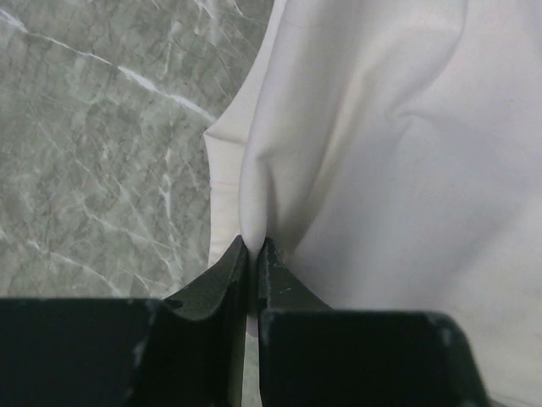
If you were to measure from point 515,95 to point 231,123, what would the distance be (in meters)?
0.138

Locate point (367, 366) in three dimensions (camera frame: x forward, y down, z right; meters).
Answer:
(0.030, 0.015, 0.009)

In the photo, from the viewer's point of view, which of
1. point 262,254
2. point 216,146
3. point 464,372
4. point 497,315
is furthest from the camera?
point 216,146

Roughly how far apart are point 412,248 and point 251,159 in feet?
0.289

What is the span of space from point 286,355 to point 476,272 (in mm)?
155

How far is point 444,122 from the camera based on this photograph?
0.506ft

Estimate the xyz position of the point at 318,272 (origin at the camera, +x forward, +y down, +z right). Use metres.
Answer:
(0.169, 0.034, 0.025)

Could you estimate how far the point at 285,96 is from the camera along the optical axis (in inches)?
5.57

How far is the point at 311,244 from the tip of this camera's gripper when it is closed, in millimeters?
34

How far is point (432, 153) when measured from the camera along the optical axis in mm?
156

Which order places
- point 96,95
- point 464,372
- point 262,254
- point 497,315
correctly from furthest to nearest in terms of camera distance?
point 96,95
point 497,315
point 262,254
point 464,372

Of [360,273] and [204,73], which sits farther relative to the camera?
[204,73]

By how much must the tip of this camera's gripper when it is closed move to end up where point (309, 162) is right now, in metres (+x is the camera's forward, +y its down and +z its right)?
(0.008, -0.038, 0.025)

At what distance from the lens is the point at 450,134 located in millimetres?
154

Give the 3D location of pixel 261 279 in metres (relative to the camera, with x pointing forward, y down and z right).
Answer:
(0.096, 0.021, -0.002)

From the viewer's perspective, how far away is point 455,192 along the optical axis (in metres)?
0.154

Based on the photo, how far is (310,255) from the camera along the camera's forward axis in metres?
0.169

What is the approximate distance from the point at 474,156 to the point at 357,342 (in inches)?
5.96

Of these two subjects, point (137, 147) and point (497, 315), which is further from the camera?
point (137, 147)

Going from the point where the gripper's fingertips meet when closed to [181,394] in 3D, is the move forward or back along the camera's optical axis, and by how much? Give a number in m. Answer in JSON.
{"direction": "back", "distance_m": 0.104}

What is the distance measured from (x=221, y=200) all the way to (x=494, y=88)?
0.477 feet

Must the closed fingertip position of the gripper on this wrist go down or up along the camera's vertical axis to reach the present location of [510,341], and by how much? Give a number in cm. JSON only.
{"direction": "down", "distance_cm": 4.4}

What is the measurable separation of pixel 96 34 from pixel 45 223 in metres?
0.130

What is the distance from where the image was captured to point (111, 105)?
0.696 ft

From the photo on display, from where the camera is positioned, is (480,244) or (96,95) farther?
(96,95)

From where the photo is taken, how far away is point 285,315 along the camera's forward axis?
0.110ft

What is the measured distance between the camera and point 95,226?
0.212 m
